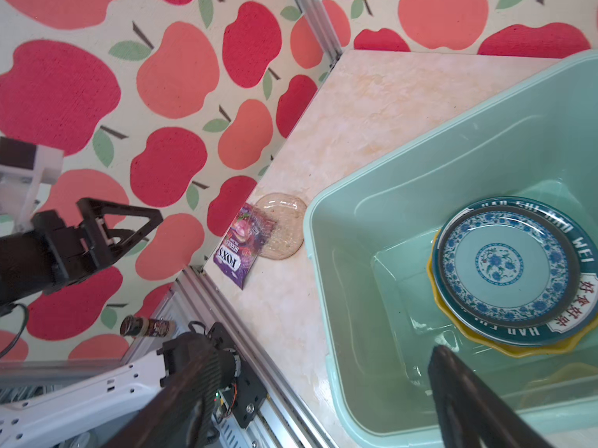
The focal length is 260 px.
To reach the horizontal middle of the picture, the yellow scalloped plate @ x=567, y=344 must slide left.
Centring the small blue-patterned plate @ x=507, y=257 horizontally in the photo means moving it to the left.
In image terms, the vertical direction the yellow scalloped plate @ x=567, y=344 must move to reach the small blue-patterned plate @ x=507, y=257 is up.
